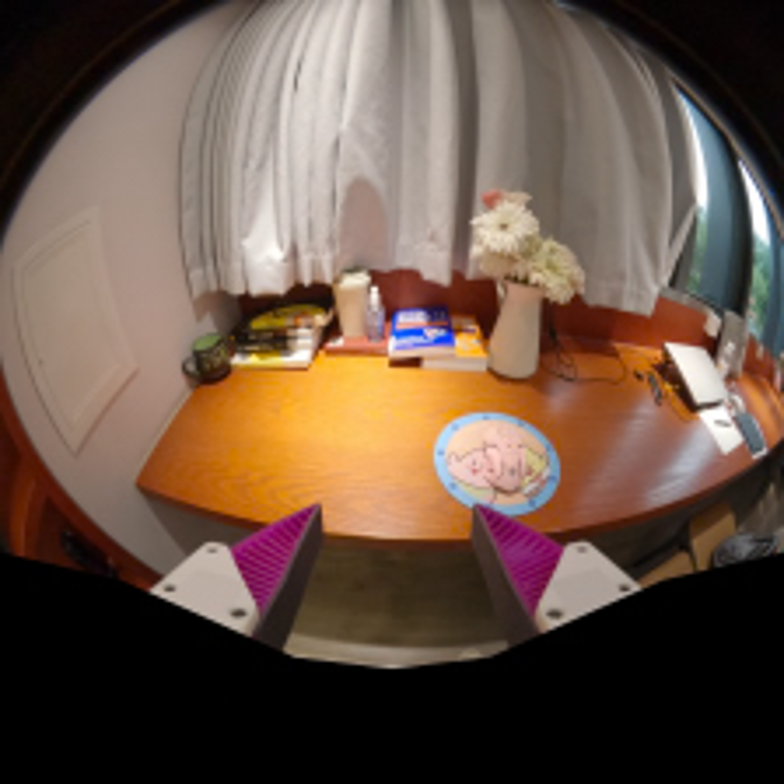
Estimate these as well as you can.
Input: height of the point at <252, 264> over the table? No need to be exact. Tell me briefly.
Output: It's 0.26 m up.
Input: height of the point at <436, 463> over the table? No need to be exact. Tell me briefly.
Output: Its height is 0.00 m.
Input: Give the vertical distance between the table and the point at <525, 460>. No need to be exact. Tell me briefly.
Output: Its height is 0.00 m.
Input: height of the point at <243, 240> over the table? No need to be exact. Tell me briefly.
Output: Its height is 0.31 m.
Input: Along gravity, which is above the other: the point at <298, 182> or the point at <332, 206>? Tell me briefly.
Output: It's the point at <298, 182>.
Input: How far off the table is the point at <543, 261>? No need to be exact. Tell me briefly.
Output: It's 0.27 m up.
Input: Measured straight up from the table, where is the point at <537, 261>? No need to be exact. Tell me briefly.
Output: Its height is 0.27 m.
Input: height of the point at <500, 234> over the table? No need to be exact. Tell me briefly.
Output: It's 0.31 m up.
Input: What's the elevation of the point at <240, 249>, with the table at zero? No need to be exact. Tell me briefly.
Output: Its height is 0.29 m.
